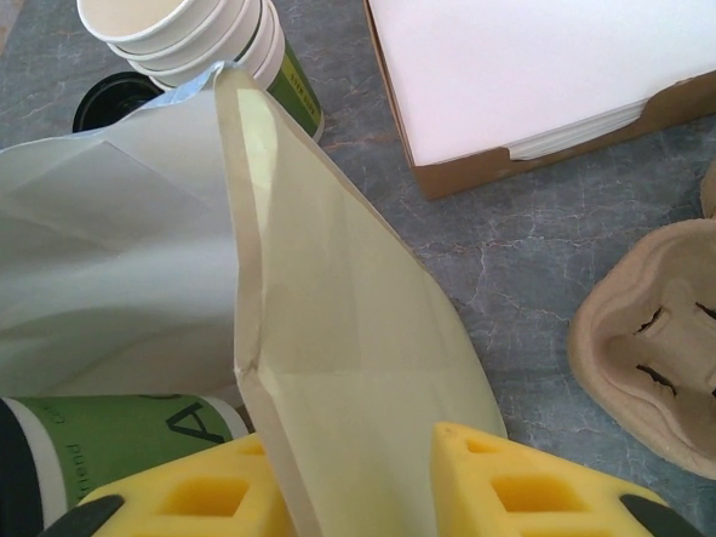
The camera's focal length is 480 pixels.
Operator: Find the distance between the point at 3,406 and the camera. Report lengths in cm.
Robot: Approx. 14.5 centimetres
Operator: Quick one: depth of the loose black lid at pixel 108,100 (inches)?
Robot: Approx. 15.3 inches
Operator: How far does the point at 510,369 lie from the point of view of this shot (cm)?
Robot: Approx. 30.5 centimetres
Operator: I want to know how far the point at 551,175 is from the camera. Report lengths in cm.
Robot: Approx. 32.4 centimetres
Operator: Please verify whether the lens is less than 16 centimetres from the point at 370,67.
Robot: No
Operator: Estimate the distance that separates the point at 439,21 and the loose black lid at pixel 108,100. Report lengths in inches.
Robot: Approx. 10.7 inches
